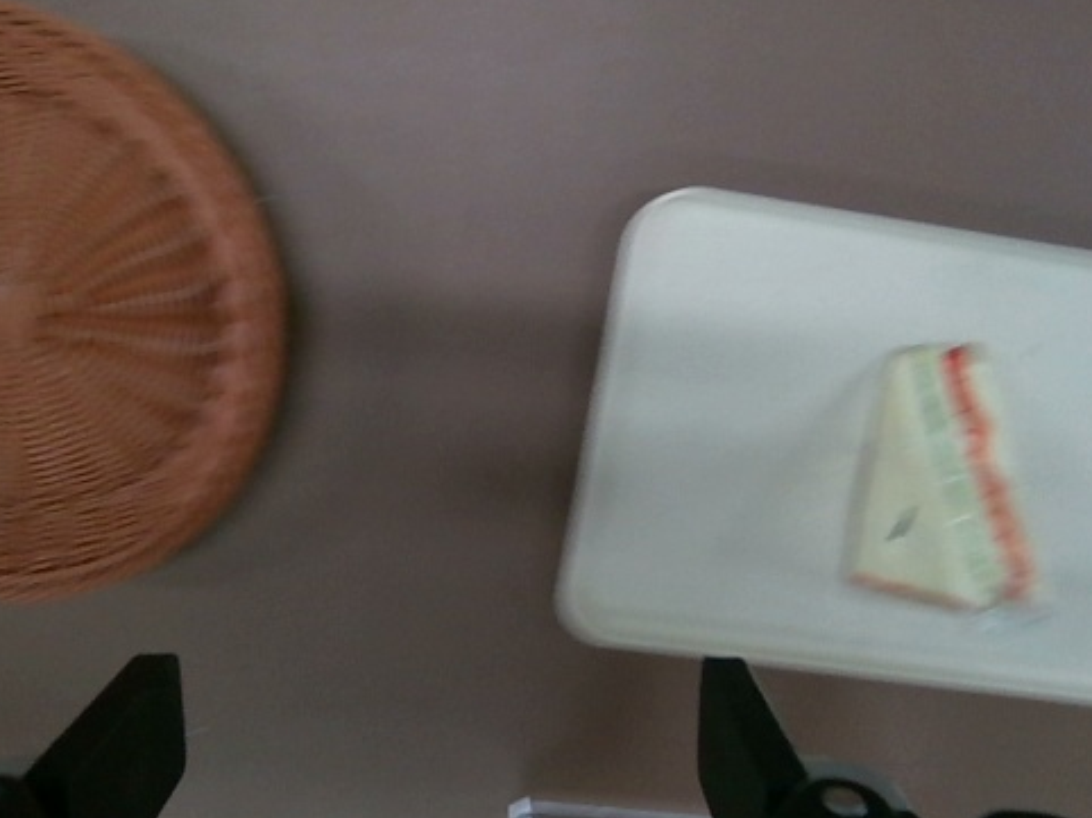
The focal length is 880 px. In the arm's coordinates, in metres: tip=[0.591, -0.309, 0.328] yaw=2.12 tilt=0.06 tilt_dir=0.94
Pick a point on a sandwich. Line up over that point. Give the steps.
Sandwich: at (943, 483)
Spot straight below the gripper: (474, 351)
Offset right in the image ≈ 0.245 m
Offset up in the image ≈ -0.067 m
Image right, in the arm's axes = (cos(yaw), sin(yaw)) = (cos(2.12), sin(2.12)) = (-0.522, 0.853)
Image up, in the arm's axes = (-sin(yaw), cos(yaw)) = (-0.853, -0.522)
Move = offset right * image right + offset up * image up = 0.245 * (-0.522, 0.853) + (-0.067) * (-0.853, -0.522) = (-0.071, 0.244) m
Target = tip + move = (0.591, -0.309) + (-0.071, 0.244) = (0.520, -0.065) m
Length of the move = sqrt((-0.071)^2 + 0.244^2) = 0.254 m
Lined up before moving (within 0.02 m)? 0.254 >= 0.02, so no
